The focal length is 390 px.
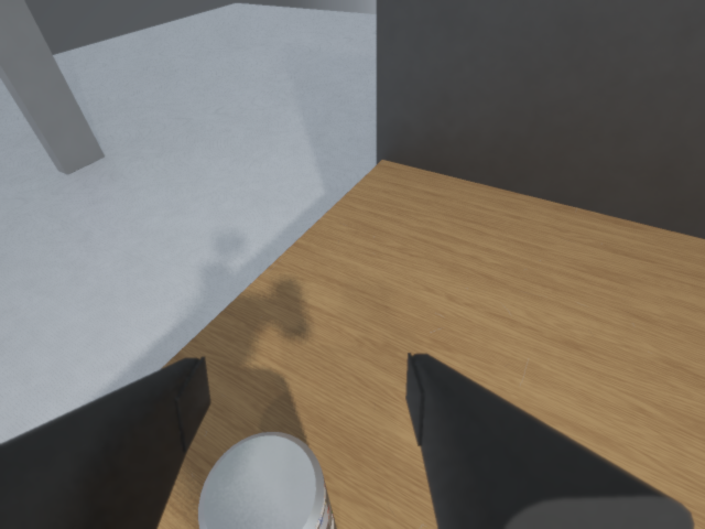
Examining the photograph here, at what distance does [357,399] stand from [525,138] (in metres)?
0.428

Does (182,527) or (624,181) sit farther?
(624,181)

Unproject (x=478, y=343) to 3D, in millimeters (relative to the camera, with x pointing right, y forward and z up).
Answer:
(132, 410, -82)

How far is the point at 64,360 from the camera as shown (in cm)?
118.7

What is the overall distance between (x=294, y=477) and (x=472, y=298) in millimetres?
309

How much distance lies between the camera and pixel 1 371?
1167 millimetres

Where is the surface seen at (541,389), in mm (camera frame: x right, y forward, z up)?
(178, 370, -118)

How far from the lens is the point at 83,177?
1.994m

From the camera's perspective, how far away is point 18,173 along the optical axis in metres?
2.057

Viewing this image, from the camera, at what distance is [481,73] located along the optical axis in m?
0.530

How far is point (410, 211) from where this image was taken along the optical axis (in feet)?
1.921

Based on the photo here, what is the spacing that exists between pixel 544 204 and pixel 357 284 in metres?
0.320

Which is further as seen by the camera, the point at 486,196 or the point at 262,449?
the point at 486,196

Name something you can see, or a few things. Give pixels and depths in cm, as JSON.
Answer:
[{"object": "can", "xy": [266, 487], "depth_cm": 20.6}]

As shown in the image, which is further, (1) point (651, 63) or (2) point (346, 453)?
(1) point (651, 63)

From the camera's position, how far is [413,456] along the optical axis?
331 millimetres

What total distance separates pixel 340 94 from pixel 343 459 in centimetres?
270.5

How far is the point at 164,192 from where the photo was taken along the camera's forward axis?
1862 millimetres
